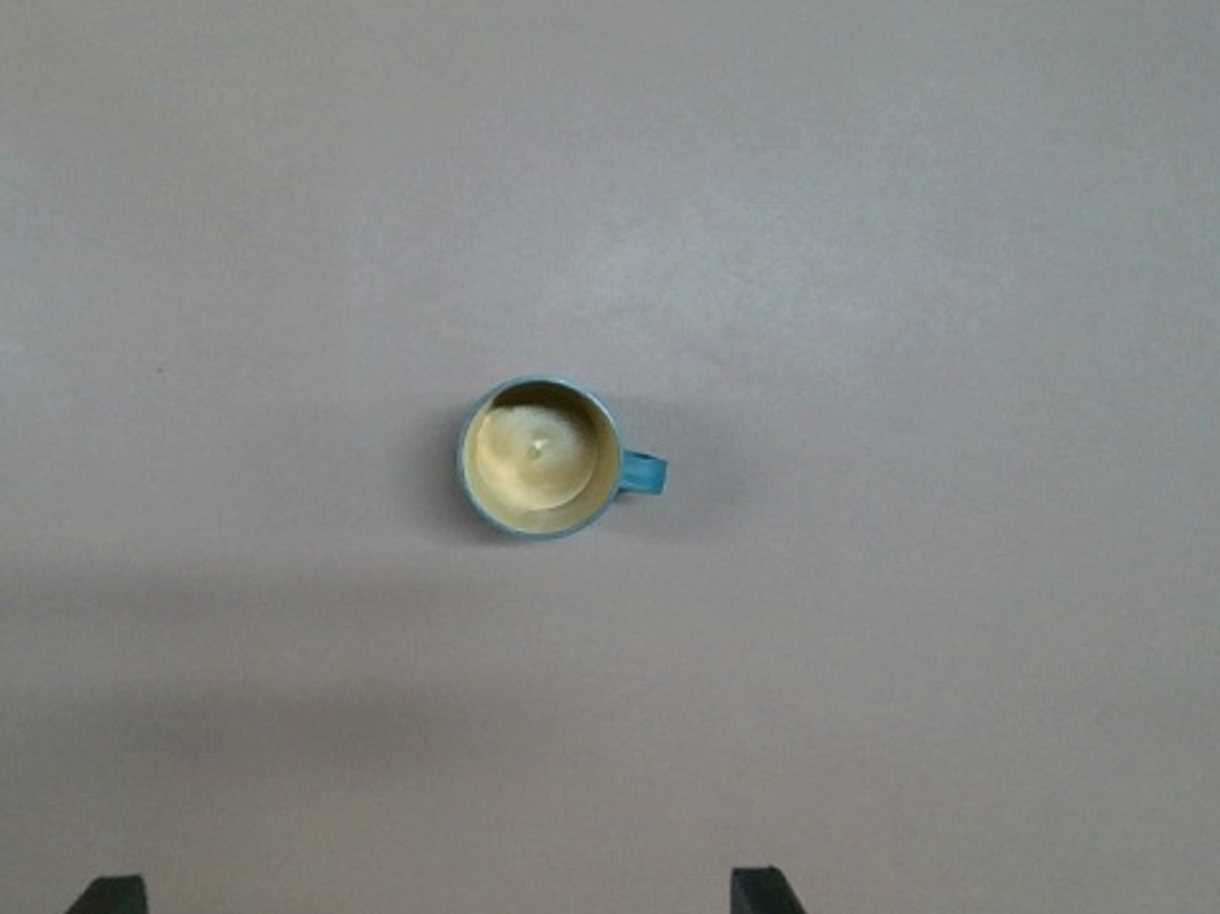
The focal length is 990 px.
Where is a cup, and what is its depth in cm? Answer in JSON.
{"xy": [542, 458], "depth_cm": 58.2}
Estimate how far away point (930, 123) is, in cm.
55.4
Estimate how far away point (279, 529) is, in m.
0.592
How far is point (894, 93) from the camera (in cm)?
55.2
